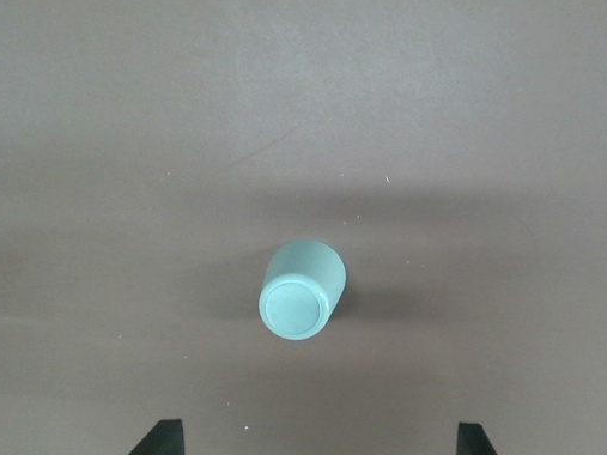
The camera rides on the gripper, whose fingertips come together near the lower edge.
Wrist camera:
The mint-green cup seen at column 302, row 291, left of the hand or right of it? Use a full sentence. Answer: In the photo, the mint-green cup seen at column 302, row 291 is found to the left of the gripper.
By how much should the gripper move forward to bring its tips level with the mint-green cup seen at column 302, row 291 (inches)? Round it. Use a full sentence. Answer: Measured along the approach axis, the fingertips are short of the mint-green cup seen at column 302, row 291 by 8 in.
